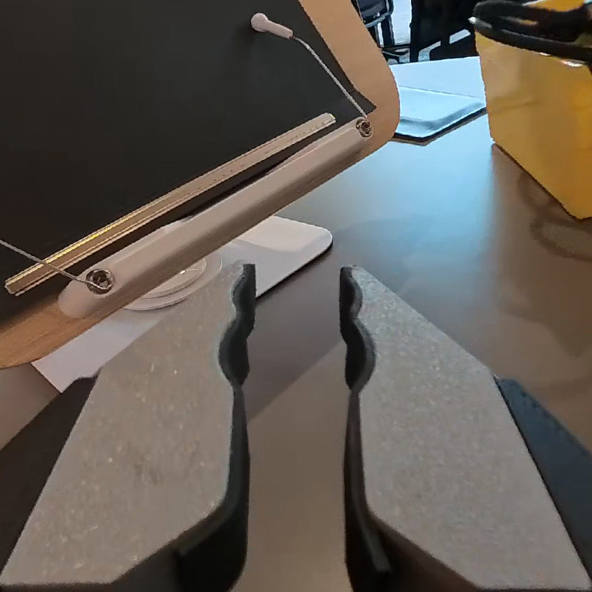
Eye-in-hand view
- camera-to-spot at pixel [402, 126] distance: 24 in
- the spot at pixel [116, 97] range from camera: 11 in
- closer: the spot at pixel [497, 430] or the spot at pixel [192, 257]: The spot at pixel [497, 430]
